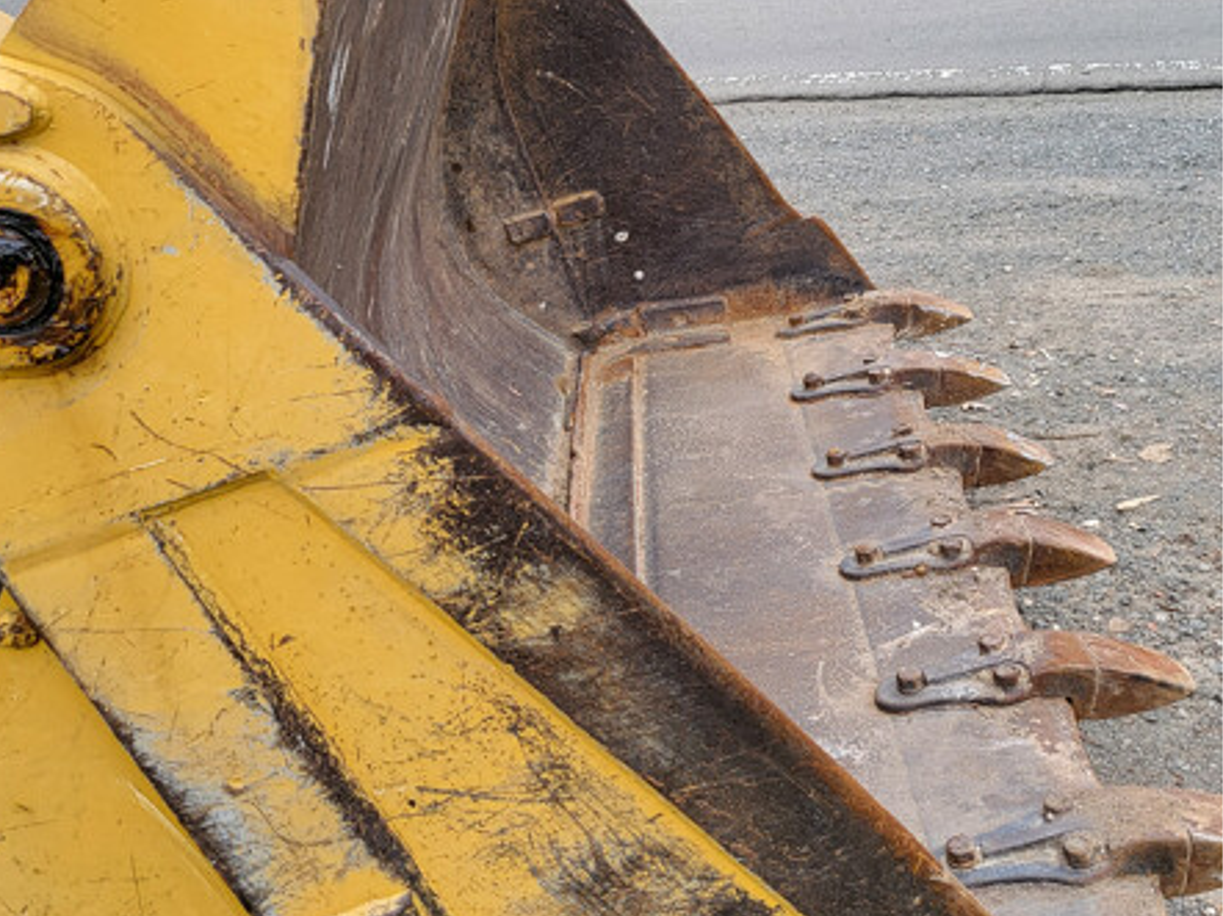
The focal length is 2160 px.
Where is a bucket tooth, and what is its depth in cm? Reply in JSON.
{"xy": [1038, 673], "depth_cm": 223.0}
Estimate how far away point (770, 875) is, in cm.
168.3
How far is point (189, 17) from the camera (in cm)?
163.9
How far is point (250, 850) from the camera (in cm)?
166.0
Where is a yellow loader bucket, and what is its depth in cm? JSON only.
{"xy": [493, 624], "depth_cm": 161.6}
